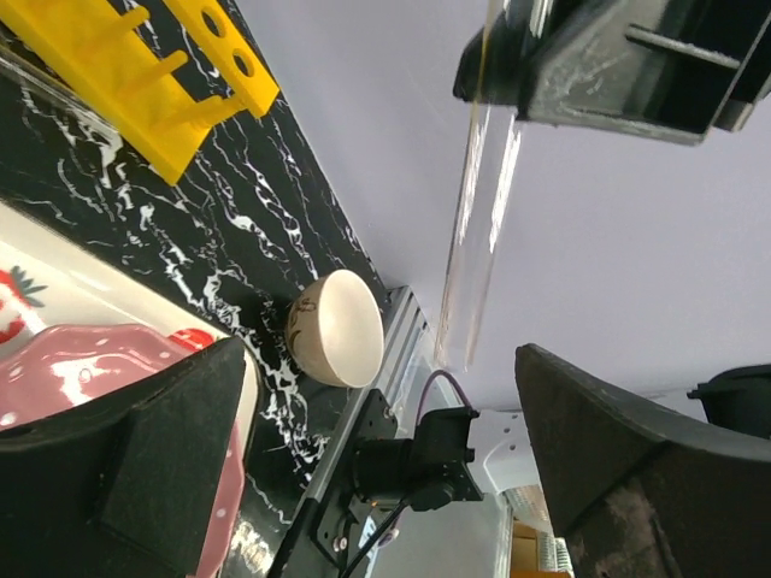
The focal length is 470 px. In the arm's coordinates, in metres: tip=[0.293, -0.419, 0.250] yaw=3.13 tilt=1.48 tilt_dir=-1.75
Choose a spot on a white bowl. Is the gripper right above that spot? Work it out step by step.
White bowl: at (335, 324)
Where the gripper would land: (3, 432)
Offset right in the picture ≈ 0.230 m
Offset up in the picture ≈ 0.153 m
Picture right, in the arm's axes = (cos(yaw), sin(yaw)) = (cos(3.13), sin(3.13)) = (-1.000, 0.012)
Picture up, in the arm's axes = (-sin(yaw), cos(yaw)) = (-0.012, -1.000)
Move = offset right * picture right + offset up * picture up = 0.230 * (-1.000, 0.012) + 0.153 * (-0.012, -1.000) = (-0.232, -0.150) m
Goal = tip + move = (0.293, -0.419) + (-0.232, -0.150) = (0.061, -0.569) m
Distance to move = sqrt((-0.232)^2 + (-0.150)^2) = 0.276 m
Lined up (within 0.02 m)? 0.276 >= 0.02, so no
